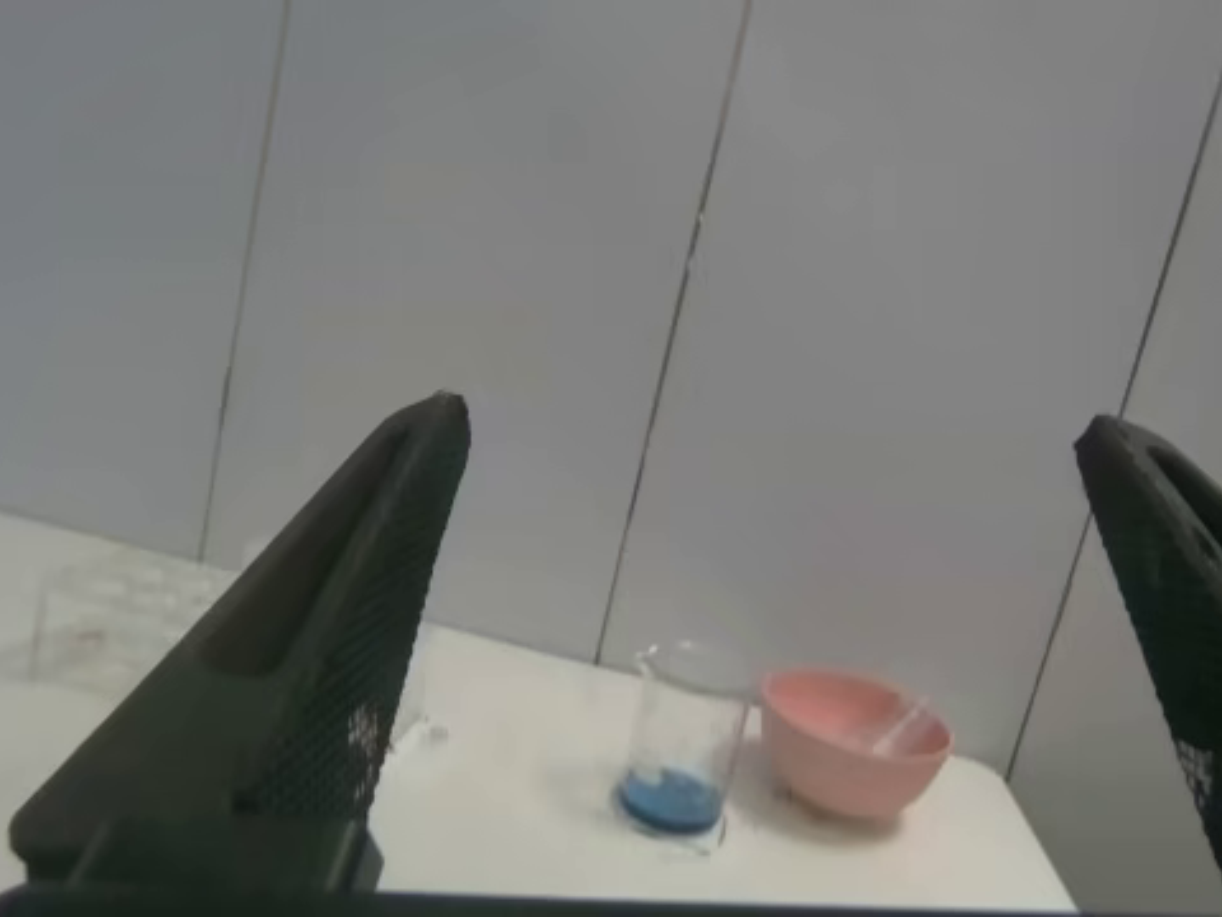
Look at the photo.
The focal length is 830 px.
Not the length, the width: how wide is the pink bowl? Roughly is fine. Answer: The pink bowl is approximately 0.12 m in width.
